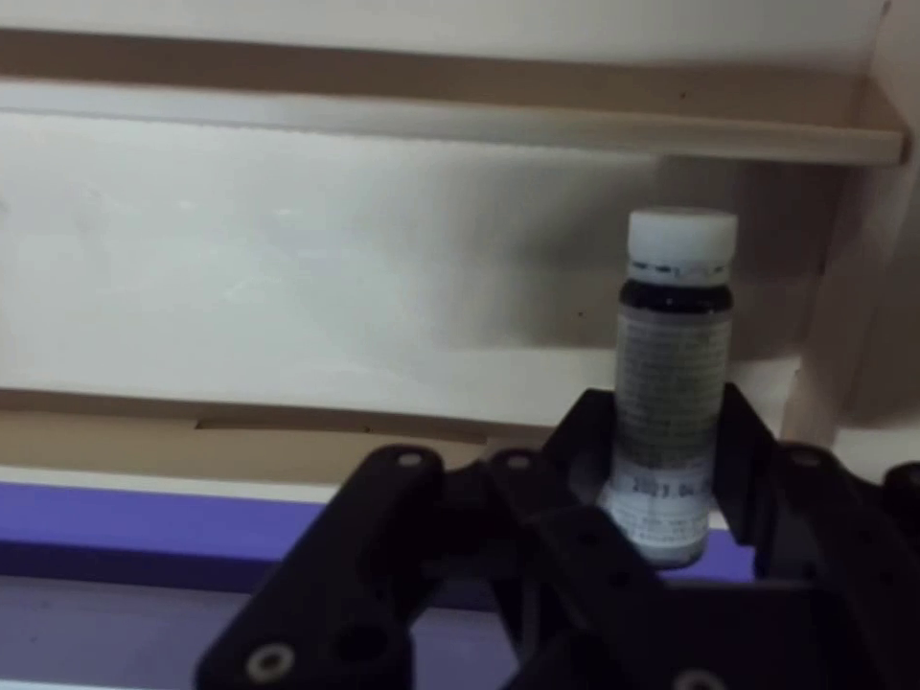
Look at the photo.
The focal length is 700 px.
the small white-labelled bottle observed depth:
5.7 inches
width (the small white-labelled bottle):
0.9 inches
